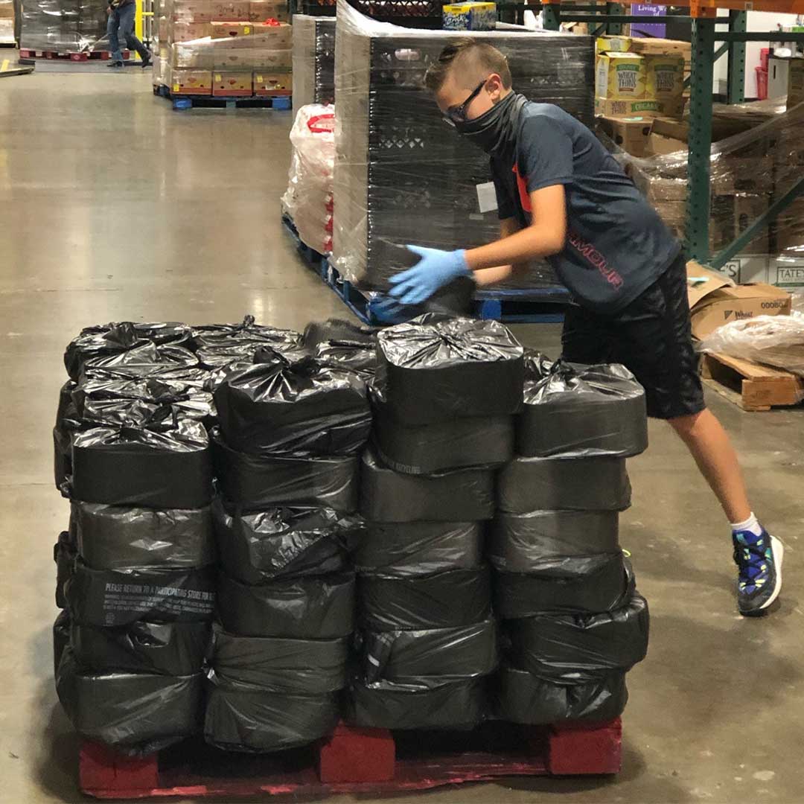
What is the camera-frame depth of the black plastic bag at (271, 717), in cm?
293.2
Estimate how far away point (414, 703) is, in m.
2.963
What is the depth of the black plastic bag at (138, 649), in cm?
288.3
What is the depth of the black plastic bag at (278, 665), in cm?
290.6
